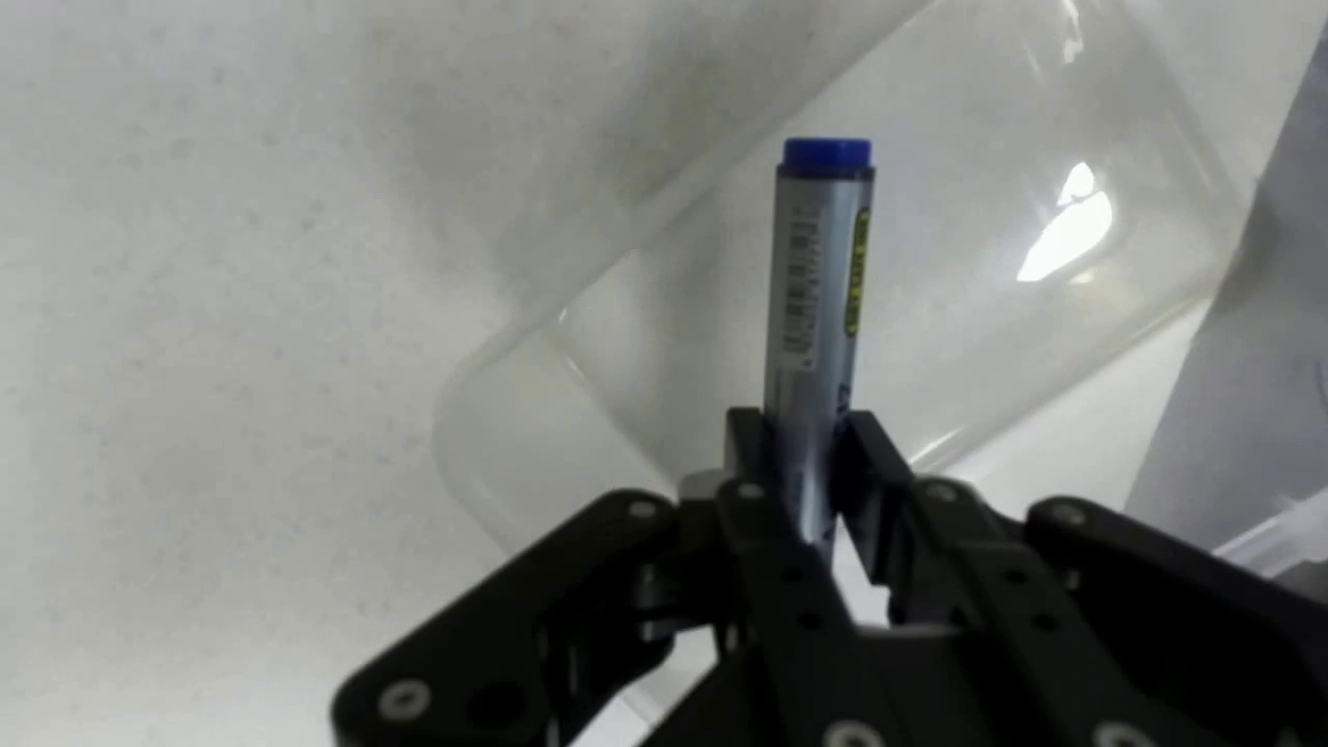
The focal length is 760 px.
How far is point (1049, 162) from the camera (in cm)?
18.6
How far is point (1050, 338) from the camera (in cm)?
20.2
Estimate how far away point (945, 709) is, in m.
0.084
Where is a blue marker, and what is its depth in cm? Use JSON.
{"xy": [819, 292], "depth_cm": 14.6}
